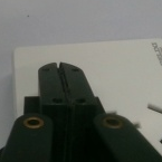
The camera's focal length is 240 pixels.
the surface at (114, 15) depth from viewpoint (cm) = 18.2
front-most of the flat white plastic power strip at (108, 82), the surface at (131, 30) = flat white plastic power strip at (108, 82)
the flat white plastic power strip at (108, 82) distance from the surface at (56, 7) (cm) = 8.2
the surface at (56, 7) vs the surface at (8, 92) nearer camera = surface at (8, 92)
